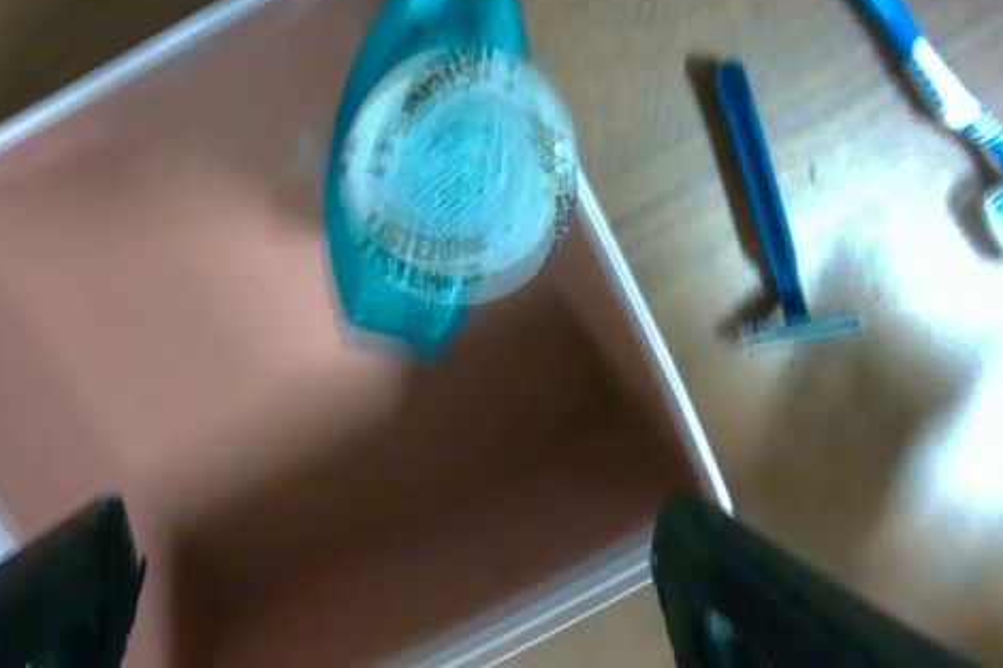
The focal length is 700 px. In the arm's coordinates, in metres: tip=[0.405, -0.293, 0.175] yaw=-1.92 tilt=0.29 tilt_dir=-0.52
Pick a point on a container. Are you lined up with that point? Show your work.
Container: pixel (56, 325)
Going straight down, the gripper lands at: (379, 293)
Gap right in the picture ≈ -0.126 m
Gap up in the picture ≈ -0.014 m
Picture right, in the arm's axes = (cos(yaw), sin(yaw)) = (cos(-1.92), sin(-1.92)) = (-0.342, -0.940)
Picture up, in the arm's axes = (-sin(yaw), cos(yaw)) = (0.940, -0.342)
Move = gap right * picture right + gap up * picture up = -0.126 * (-0.342, -0.940) + (-0.014) * (0.940, -0.342) = (0.030, 0.123) m
Target = tip + move = (0.405, -0.293) + (0.030, 0.123) = (0.435, -0.170) m
Length of the move = sqrt(0.030^2 + 0.123^2) = 0.127 m
Lined up (within 0.02 m)? 0.127 >= 0.02, so no
